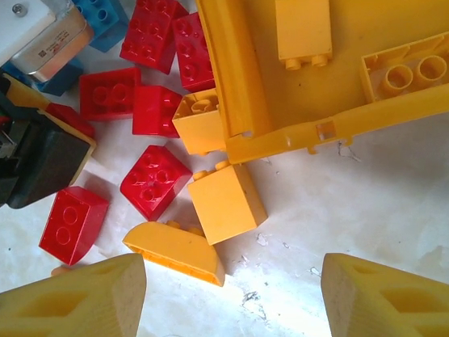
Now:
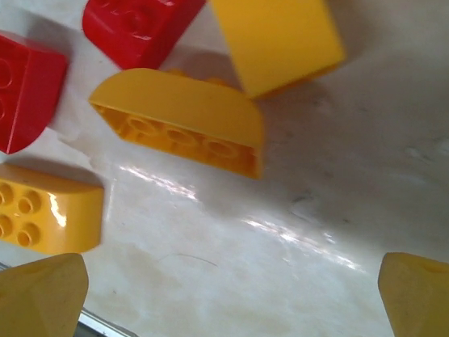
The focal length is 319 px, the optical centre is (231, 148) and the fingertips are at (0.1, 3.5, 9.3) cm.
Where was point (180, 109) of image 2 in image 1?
[172, 250]
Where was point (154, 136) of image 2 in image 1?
[159, 258]
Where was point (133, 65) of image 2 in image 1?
[148, 214]
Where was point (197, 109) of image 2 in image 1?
[181, 250]
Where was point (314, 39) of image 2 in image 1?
[241, 216]
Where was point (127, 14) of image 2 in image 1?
[147, 190]
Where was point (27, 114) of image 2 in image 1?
[83, 240]
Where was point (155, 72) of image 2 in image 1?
[160, 224]
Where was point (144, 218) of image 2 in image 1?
[152, 309]
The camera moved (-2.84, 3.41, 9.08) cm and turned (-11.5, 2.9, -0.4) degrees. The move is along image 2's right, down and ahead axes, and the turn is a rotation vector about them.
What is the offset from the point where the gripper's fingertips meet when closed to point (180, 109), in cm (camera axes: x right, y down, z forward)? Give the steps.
In image 1: (172, 250)
Lens distortion: small
Without the rotation = (172, 250) rotated by (11.5, -2.9, 0.4) degrees = (157, 183)
Parallax in y = 183 - 109 = 74 px
Pixels from centre = 183 - 148 = 35 px
Depth = (focal length * move down - pixels from centre * move ahead) / parallax = (319 * 3.41 - 35 * 9.08) / 74 = (1087.79 - 317.8) / 74 = 769.99 / 74 = 10.4 cm
Right of the camera = (x - centre x) * depth / focal length = (180 - 231) * 10.4 / 319 = -1.7 cm
Down from the camera = (y - centre y) * depth / focal length = (109 - 148) * 10.4 / 319 = -1.3 cm
From the fingertips = (right, down, depth) - fingertips = (-1.7, -1.3, 10.4) - (0.1, 3.5, 9.3) = (-1.8, -4.8, 1.1) cm
Is that point where the fingertips would close? no
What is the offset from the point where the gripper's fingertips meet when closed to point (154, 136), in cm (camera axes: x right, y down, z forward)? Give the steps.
In image 1: (159, 258)
Lens distortion: small
Without the rotation = (159, 258) rotated by (11.5, -2.9, 0.4) degrees = (145, 191)
Parallax in y = 191 - 136 = 55 px
Pixels from centre = 191 - 148 = 43 px
Depth = (focal length * move down - pixels from centre * move ahead) / parallax = (319 * 3.41 - 43 * 9.08) / 55 = (1087.79 - 390.44) / 55 = 697.35 / 55 = 12.7 cm
Right of the camera = (x - centre x) * depth / focal length = (154 - 231) * 12.7 / 319 = -3.1 cm
Down from the camera = (y - centre y) * depth / focal length = (136 - 148) * 12.7 / 319 = -0.5 cm
From the fingertips = (right, down, depth) - fingertips = (-3.1, -0.5, 12.7) - (0.1, 3.5, 9.3) = (-3.2, -4.0, 3.4) cm
Is that point where the fingertips would close? no
